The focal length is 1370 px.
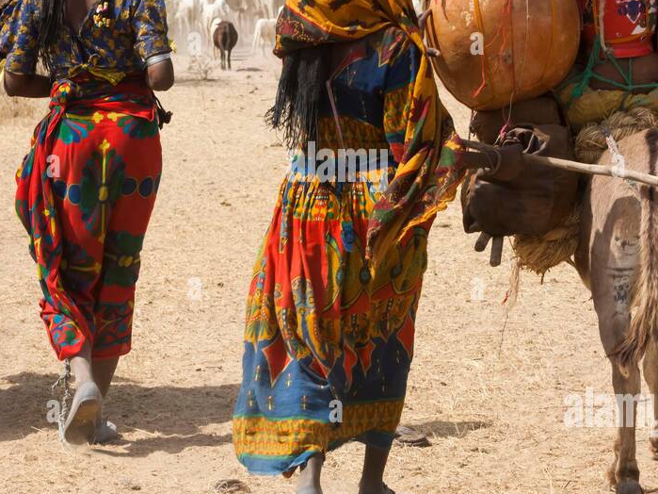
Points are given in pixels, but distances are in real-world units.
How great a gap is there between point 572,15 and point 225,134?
33.4 ft

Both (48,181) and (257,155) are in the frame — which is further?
(257,155)

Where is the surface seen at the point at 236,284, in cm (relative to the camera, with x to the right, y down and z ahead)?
(-60, 24, 899)

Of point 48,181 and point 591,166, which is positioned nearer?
point 591,166

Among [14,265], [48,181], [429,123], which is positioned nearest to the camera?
[429,123]

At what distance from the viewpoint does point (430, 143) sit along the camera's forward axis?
15.2ft

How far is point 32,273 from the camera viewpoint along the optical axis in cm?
933

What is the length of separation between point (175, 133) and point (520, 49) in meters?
10.5

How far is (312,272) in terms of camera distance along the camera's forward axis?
4.70 m

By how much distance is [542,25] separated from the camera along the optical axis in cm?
483

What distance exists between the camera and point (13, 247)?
10181mm

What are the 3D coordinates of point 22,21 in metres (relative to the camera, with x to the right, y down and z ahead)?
(-1.30, -0.96, 5.81)

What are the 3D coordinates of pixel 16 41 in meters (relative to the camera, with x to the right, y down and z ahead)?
(-1.32, -0.87, 5.79)

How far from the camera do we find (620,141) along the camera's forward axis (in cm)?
495

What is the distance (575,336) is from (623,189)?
2794mm

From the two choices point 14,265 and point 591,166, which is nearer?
point 591,166

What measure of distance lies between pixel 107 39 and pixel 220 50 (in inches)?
611

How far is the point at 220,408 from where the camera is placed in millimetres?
6717

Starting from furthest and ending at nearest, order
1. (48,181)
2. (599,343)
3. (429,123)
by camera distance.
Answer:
(599,343) → (48,181) → (429,123)

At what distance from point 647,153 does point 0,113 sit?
494 inches

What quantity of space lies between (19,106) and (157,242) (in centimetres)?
704

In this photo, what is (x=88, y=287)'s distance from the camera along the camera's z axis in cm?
610

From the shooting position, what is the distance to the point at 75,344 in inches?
233
